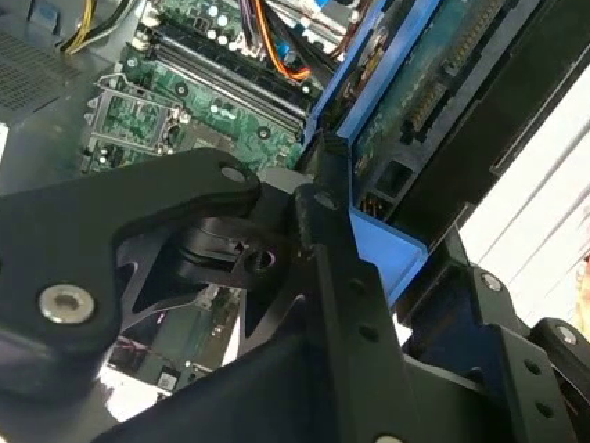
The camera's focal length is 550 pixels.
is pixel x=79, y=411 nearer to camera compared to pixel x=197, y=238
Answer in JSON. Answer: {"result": true}
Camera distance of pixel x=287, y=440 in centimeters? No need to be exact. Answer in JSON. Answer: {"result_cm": 7}
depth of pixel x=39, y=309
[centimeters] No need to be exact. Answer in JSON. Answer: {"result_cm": 7}
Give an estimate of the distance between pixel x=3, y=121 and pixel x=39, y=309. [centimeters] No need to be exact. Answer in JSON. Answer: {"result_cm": 31}
